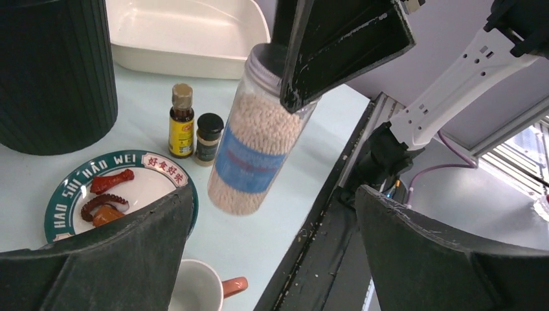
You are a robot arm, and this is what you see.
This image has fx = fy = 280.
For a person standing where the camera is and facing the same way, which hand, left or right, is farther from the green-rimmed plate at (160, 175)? right
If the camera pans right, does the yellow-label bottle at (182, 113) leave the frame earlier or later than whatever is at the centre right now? earlier
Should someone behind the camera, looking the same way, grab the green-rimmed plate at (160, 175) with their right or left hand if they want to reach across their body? right
